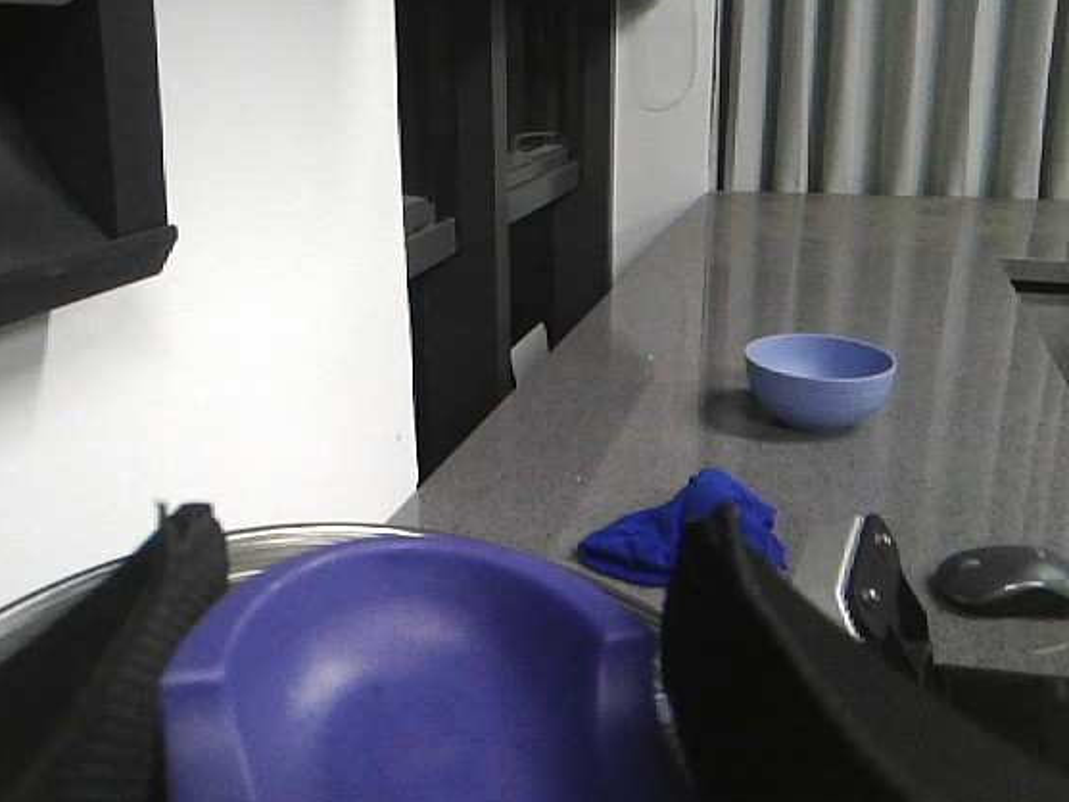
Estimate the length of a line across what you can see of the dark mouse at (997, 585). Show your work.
True size ≈ 5.2 cm
Endpoints: (997, 545), (997, 618)
Apparent size = 618 − 545 = 73 px
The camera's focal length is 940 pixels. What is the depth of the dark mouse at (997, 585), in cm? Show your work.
Distance from the camera = focal length × true size / apparent size = 940 × 5.2 / 73 = 67.0 cm
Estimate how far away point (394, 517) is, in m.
0.84
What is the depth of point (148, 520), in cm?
53.5
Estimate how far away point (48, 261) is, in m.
0.37
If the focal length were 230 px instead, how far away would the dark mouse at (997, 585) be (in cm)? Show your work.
Distance from the camera = focal length × true size / apparent size = 230 × 5.2 / 73 = 16.4 cm
